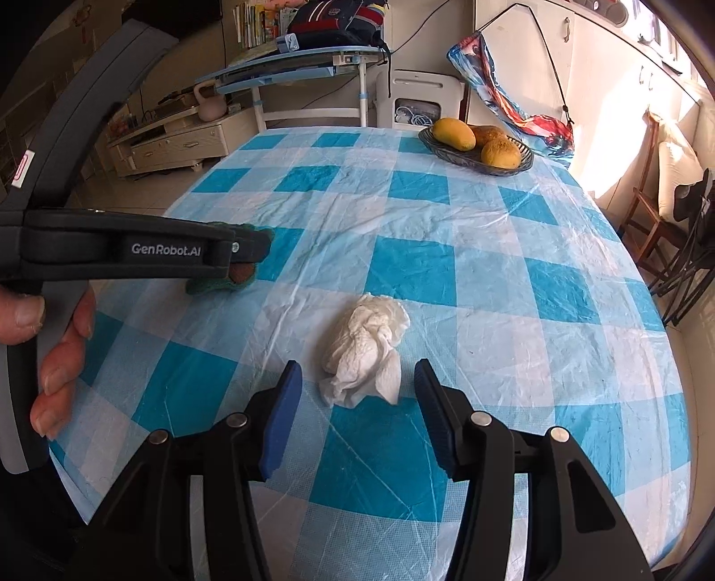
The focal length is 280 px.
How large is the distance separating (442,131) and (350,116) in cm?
100.8

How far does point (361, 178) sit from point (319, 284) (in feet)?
0.455

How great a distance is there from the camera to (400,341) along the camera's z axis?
5.19 inches

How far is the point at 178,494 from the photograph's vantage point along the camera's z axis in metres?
0.048

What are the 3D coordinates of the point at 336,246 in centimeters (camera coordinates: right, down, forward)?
(-1.5, -3.6, 18.4)

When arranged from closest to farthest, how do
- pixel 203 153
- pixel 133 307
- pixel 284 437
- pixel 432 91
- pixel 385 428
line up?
pixel 284 437 < pixel 385 428 < pixel 133 307 < pixel 432 91 < pixel 203 153

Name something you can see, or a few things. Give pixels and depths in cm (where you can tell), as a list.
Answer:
- toy (210, 284)
- bowl (525, 163): 24.2 cm
- crumpled white tissue (364, 353): 11.6 cm

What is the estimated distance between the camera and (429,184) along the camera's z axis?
0.239 meters

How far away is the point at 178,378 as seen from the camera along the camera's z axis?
0.123 metres

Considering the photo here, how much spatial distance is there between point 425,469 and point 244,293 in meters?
0.139

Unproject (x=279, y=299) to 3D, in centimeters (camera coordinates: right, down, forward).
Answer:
(-4.6, 0.0, 15.6)

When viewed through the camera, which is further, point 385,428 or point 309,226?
point 309,226

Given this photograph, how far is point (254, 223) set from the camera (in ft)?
0.678

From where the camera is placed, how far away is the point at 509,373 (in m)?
0.121

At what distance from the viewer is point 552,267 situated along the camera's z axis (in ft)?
0.544

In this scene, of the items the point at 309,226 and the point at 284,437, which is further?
the point at 309,226

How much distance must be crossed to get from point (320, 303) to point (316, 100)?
4.950 feet

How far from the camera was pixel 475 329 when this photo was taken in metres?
0.139
